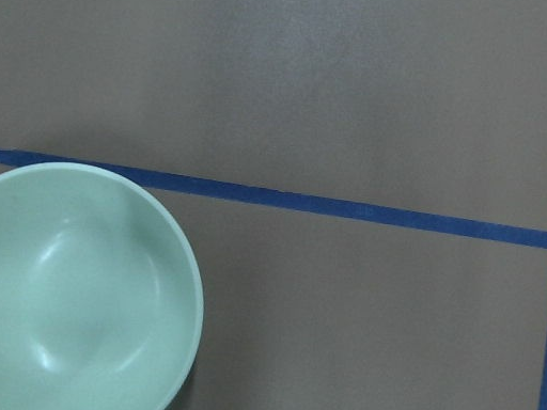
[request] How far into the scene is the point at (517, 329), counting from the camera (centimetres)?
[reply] 28.2 centimeters
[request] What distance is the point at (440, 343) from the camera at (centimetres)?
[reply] 28.0 centimeters
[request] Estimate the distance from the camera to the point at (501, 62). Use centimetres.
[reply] 29.2 centimeters
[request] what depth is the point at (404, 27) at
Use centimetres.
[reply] 29.1 centimeters
